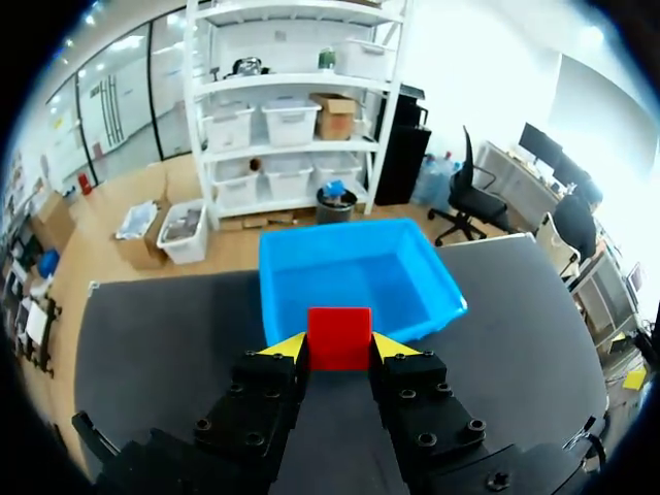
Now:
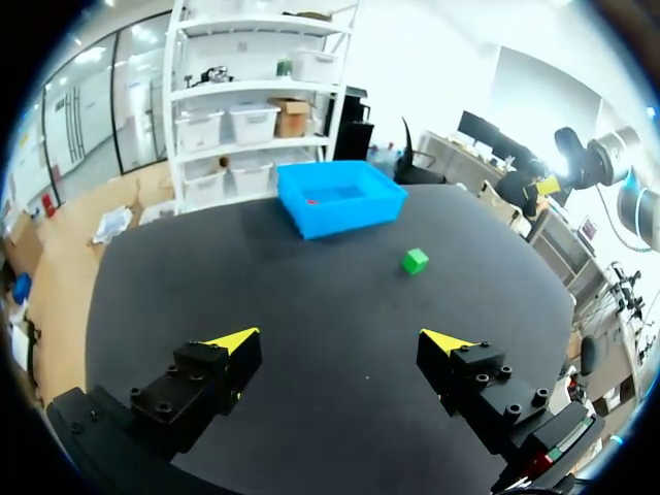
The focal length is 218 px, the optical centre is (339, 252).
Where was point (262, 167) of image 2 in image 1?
[300, 172]
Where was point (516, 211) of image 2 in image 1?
[574, 254]
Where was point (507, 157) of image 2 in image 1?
[570, 183]
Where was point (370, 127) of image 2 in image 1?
[427, 133]
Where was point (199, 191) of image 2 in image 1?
[229, 193]
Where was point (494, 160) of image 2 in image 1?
[556, 185]
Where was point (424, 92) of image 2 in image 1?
[486, 98]
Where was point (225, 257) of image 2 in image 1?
[185, 374]
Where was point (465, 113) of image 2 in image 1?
[527, 126]
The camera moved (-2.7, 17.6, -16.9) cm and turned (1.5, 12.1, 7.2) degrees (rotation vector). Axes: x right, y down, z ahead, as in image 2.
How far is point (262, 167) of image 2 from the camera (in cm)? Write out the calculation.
Same point in image 1: (300, 172)
Lens distortion: too large to triangulate
Depth ≈ 136.6 cm
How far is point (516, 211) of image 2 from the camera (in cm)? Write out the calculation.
Same point in image 1: (574, 254)
Lens distortion: too large to triangulate
Depth ≈ 128.5 cm
